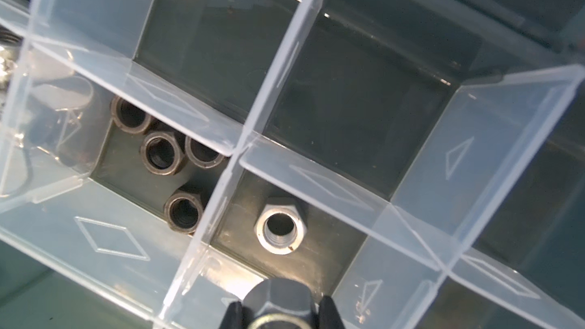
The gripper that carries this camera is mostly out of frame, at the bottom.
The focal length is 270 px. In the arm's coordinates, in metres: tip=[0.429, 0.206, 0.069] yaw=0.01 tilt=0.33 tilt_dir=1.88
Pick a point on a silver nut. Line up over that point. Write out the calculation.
Silver nut: at (280, 315)
Going straight down, the gripper lands at: (266, 326)
Gap right in the image ≈ 0.006 m
Gap up in the image ≈ 0.012 m
Image right, in the arm's axes = (cos(yaw), sin(yaw)) = (cos(0.01), sin(0.01)) = (1.000, 0.010)
Image up, in the arm's axes = (-sin(yaw), cos(yaw)) = (-0.010, 1.000)
Move = gap right × image right + gap up × image up = 0.006 × (1.000, 0.010) + 0.012 × (-0.010, 1.000) = (0.006, 0.012) m
Goal = tip + move = (0.429, 0.206) + (0.006, 0.012) = (0.435, 0.218) m
Distance to move = √(0.006² + 0.012²) = 0.013 m
Already lined up (within 0.02 m)? 0.013 < 0.02, so yes
